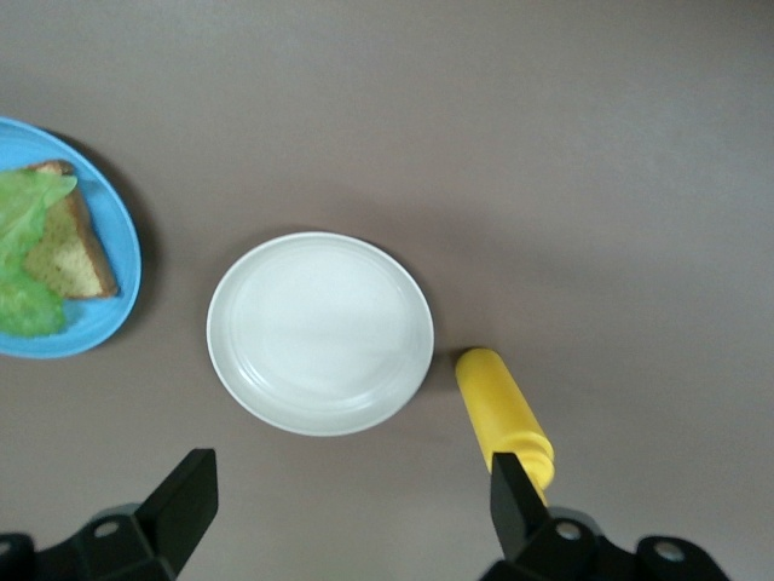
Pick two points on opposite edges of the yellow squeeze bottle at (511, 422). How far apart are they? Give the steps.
Actual span: about 4.8 cm
Endpoints: (478, 443), (532, 411)
Apparent span = sqrt((532 - 478)^2 + (443 - 411)^2) = 63 px
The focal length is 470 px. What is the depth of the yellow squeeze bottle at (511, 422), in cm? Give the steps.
Distance from the camera = focal length * actual span / apparent span = 470 * 4.8 / 63 = 35.8 cm
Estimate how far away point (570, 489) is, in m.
0.516
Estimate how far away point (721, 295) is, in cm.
44.3
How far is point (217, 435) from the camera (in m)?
0.472
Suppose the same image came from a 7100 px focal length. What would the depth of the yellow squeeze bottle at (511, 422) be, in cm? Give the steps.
Distance from the camera = focal length * actual span / apparent span = 7100 * 4.8 / 63 = 541.0 cm
